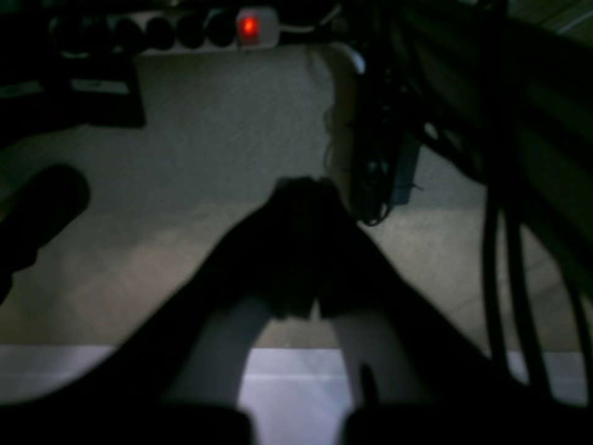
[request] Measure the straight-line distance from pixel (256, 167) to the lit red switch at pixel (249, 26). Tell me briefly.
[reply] About 26.9 centimeters, straight-line.
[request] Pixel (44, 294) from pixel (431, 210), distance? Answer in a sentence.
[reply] My estimate is 99.0 centimeters.
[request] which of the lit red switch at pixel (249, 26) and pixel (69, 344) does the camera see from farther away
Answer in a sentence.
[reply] Pixel (69, 344) is the more distant one.
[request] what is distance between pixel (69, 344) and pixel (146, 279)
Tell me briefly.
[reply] Approximately 42.5 centimeters.
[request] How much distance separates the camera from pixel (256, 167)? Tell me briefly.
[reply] About 65.7 centimeters from the camera.
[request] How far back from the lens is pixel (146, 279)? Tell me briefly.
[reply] Approximately 84.8 centimeters.
